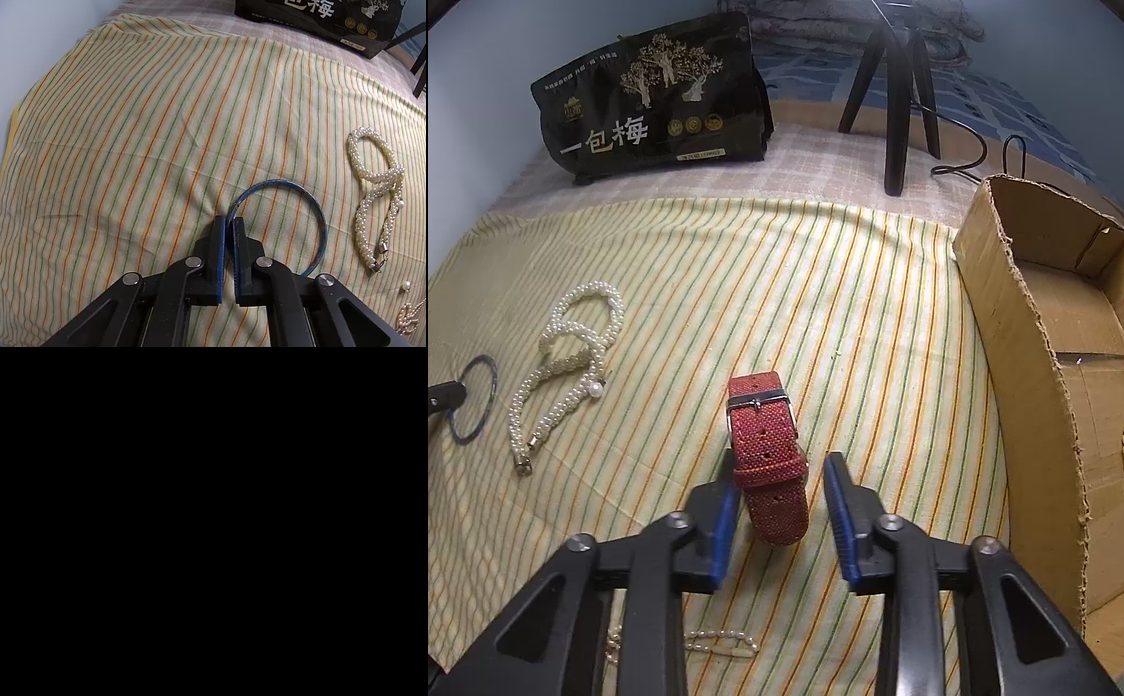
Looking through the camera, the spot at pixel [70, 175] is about 0.13 metres away.
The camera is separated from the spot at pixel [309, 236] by 0.12 metres.
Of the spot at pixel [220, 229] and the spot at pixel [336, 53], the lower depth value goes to the spot at pixel [220, 229].
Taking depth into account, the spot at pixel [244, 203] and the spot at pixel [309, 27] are 0.25 metres apart.
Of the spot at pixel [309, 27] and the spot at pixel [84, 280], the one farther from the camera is the spot at pixel [309, 27].
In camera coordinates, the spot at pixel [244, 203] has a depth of 0.13 metres.
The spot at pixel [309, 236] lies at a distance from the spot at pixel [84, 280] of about 0.16 metres.
